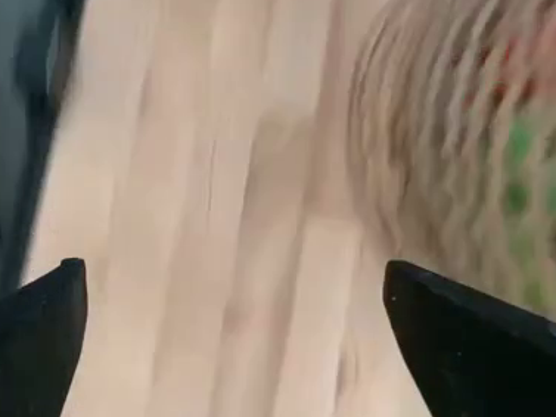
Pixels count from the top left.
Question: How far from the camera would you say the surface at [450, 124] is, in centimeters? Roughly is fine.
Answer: approximately 35 centimeters

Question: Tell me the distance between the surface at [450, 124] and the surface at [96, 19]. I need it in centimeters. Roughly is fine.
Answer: approximately 27 centimeters

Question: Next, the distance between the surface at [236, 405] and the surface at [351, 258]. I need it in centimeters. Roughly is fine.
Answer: approximately 14 centimeters

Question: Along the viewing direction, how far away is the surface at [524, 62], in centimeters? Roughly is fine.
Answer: approximately 32 centimeters

